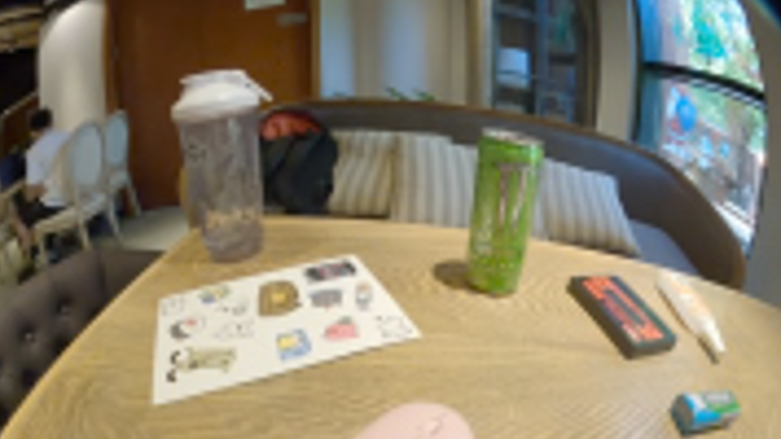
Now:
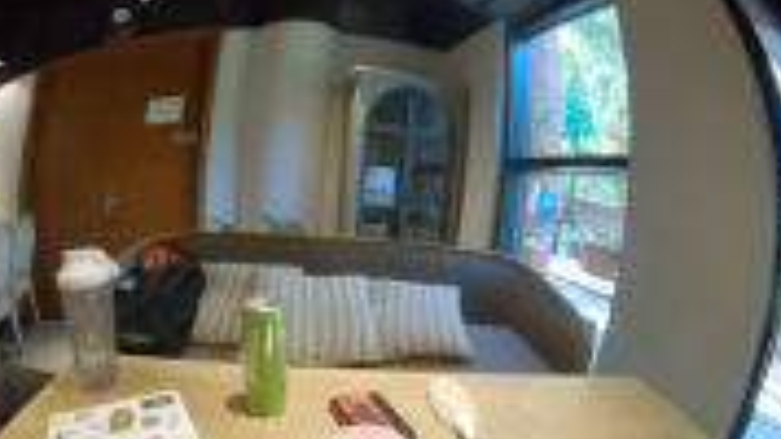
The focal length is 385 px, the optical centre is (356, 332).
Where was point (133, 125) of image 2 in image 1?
[230, 12]
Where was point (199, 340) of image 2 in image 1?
[337, 210]
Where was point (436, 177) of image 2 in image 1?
[567, 68]
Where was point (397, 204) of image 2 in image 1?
[532, 87]
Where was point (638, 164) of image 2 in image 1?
[771, 99]
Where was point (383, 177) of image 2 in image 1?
[516, 59]
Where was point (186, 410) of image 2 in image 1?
[379, 281]
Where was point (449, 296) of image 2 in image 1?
[609, 185]
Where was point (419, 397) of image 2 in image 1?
[652, 291]
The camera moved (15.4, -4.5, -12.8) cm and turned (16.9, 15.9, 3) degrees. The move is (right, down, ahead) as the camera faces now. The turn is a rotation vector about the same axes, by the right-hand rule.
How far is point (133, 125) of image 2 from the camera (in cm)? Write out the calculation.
Same point in image 1: (230, 12)
Lens distortion: too large to triangulate
Estimated depth: about 246.8 cm
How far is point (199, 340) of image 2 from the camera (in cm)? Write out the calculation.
Same point in image 1: (337, 210)
Lens distortion: too large to triangulate
Estimated depth: about 123.7 cm
